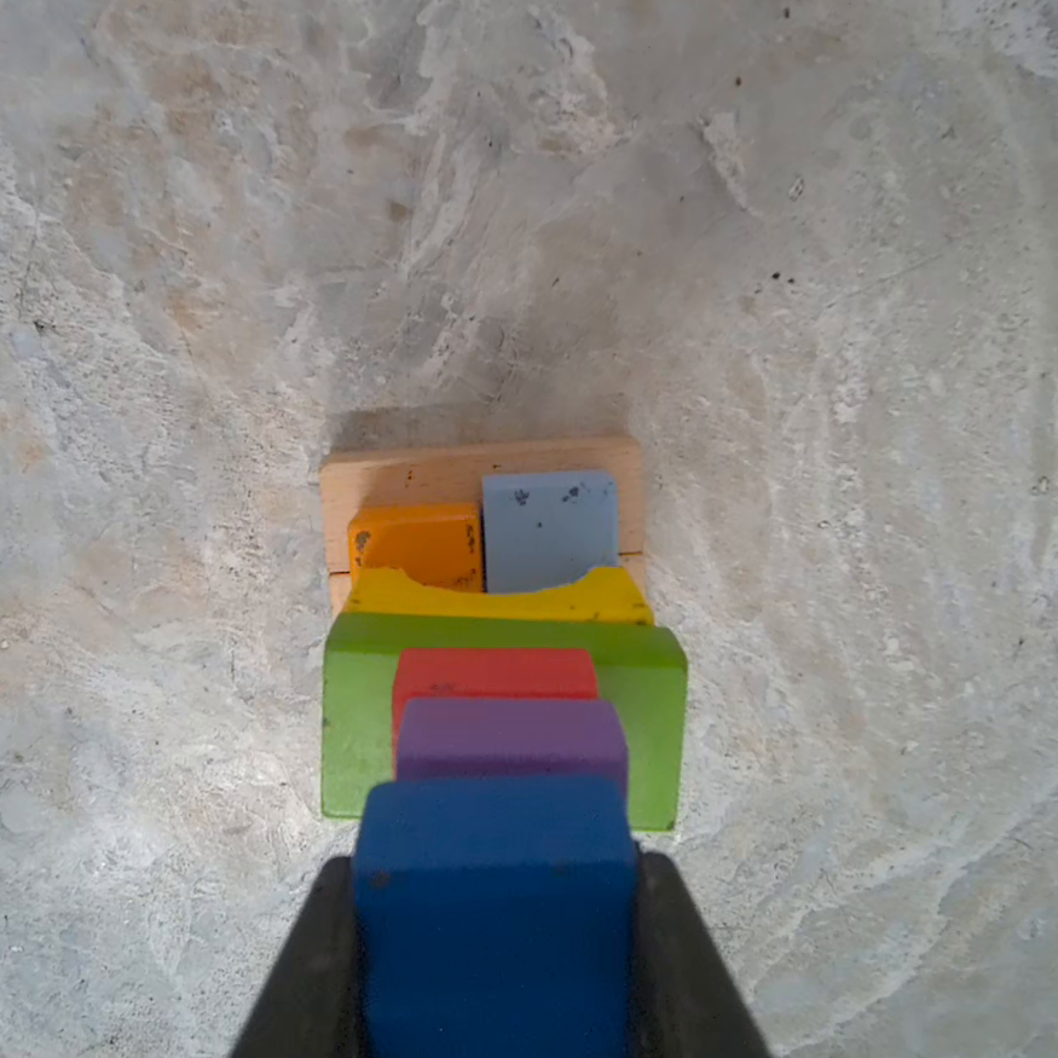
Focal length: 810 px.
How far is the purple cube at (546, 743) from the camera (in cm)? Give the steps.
True span ≈ 3.1 cm
Edge pixels: (399, 731), (627, 750)
Span in the image = sqrt((627 - 399)^2 + (750 - 731)^2) = 229 px
Depth = focal length * true span / span in the image = 810 * 3.1 / 229 = 11.0 cm
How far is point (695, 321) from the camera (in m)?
0.201
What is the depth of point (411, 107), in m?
0.192
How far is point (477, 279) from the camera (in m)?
0.198
